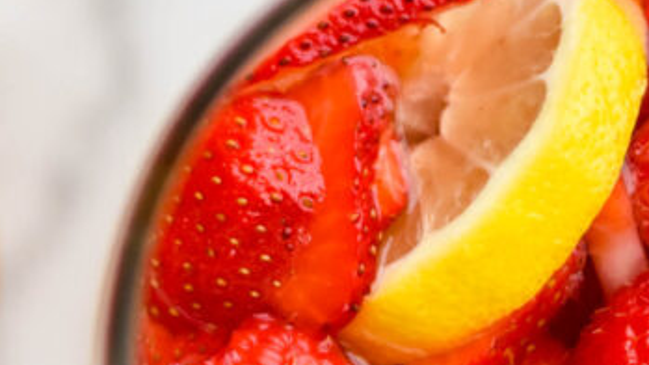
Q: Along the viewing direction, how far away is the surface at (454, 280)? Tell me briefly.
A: Looks like 32.6 centimetres.
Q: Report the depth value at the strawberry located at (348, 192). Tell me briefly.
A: Maybe 33.0 centimetres.
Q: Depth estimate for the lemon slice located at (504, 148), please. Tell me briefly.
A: 32.7 centimetres or so.
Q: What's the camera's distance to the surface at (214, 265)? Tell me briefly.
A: 33.1 centimetres.
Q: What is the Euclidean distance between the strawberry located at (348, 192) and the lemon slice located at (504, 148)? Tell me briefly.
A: About 2.1 centimetres, straight-line.
